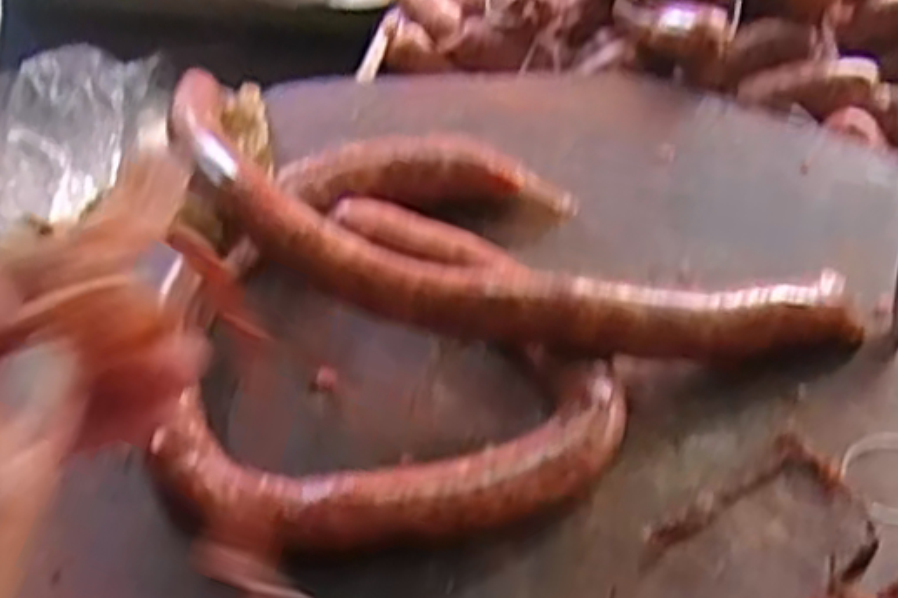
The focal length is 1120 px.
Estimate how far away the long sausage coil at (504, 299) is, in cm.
41.3
